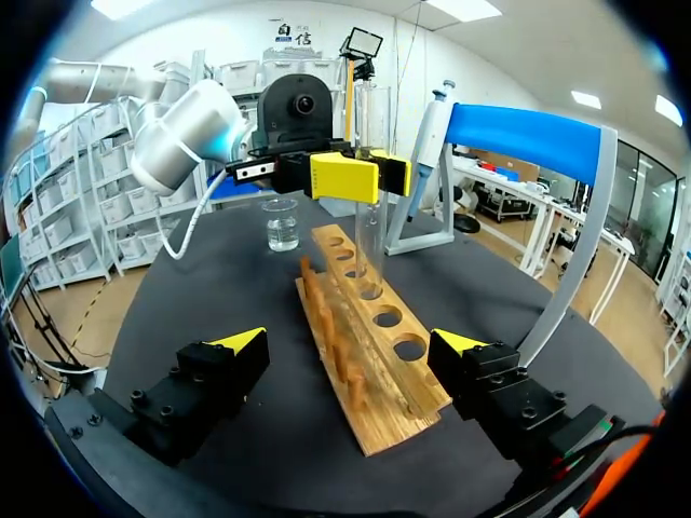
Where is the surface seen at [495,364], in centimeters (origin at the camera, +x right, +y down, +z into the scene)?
(5.9, 4.6, 7.0)

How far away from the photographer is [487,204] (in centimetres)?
277.7

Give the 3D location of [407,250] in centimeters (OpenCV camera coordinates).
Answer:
(10.5, -0.1, 40.9)

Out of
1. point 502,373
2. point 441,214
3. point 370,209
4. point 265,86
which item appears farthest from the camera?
point 441,214

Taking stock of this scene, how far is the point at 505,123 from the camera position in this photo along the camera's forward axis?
193 mm

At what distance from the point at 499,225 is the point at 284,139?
3278 millimetres

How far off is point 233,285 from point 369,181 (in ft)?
0.949

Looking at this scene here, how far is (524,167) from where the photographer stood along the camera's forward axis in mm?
2289

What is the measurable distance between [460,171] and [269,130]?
2.073 m

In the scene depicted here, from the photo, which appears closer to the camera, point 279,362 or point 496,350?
point 496,350

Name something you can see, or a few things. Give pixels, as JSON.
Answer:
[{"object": "clear beaker", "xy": [280, 223]}]

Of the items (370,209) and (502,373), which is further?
(370,209)

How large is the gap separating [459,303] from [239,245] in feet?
1.340

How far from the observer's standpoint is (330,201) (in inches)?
21.85

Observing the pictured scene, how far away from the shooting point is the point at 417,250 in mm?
413

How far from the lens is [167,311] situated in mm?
247

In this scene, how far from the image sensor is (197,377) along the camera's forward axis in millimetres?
57

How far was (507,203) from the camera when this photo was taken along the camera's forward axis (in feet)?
8.618
